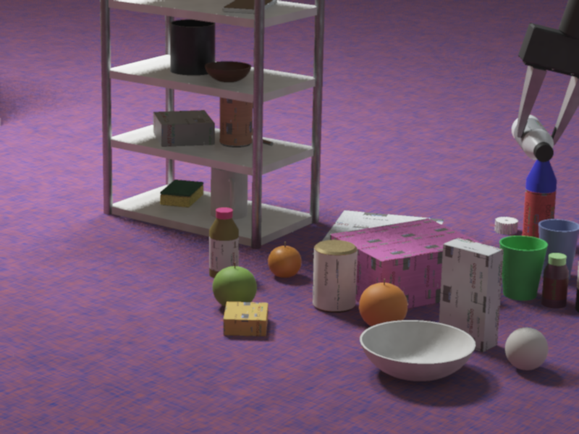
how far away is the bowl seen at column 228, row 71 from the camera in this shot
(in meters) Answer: 2.93 meters
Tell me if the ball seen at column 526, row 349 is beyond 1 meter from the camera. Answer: yes
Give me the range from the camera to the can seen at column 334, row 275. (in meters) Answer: 2.59 meters
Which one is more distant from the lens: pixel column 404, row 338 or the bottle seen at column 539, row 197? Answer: the bottle seen at column 539, row 197
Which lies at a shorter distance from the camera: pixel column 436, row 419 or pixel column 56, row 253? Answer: pixel column 436, row 419
